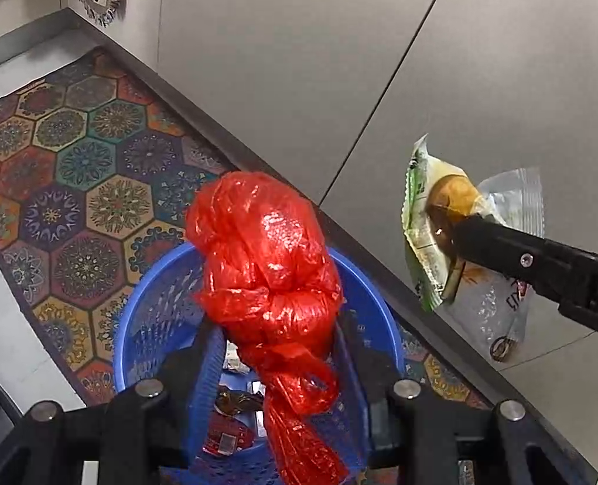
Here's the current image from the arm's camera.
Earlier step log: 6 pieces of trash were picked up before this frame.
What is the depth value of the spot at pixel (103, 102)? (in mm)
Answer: 648 mm
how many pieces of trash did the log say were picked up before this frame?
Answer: The log said 6 pieces of trash were picked up.
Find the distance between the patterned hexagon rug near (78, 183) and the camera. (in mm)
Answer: 543 mm
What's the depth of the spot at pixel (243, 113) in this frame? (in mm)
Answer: 519 mm
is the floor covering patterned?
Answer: Yes, it has a colorful pattern on it.
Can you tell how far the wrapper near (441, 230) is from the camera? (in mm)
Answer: 136 mm
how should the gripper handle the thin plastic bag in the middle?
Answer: Grip it gently around the bunched part so the thin plastic doesn't tear.
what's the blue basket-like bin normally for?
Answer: Holding trash or small items
